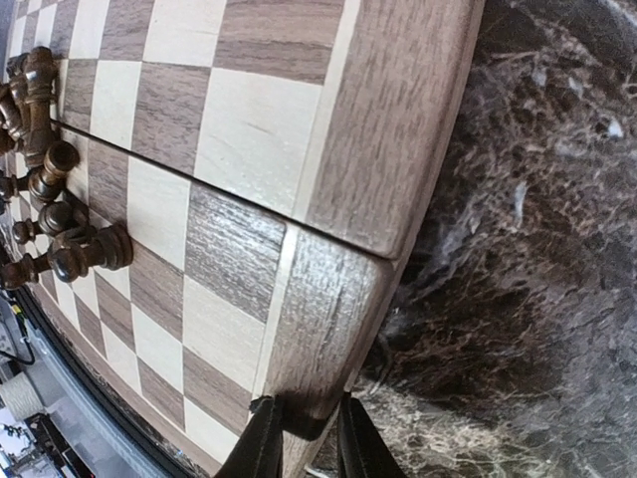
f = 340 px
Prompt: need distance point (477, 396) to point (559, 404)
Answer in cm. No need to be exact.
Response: 3 cm

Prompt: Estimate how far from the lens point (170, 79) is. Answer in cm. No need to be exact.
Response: 8 cm

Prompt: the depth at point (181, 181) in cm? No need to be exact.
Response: 9 cm

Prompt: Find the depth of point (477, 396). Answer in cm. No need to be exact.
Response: 9 cm

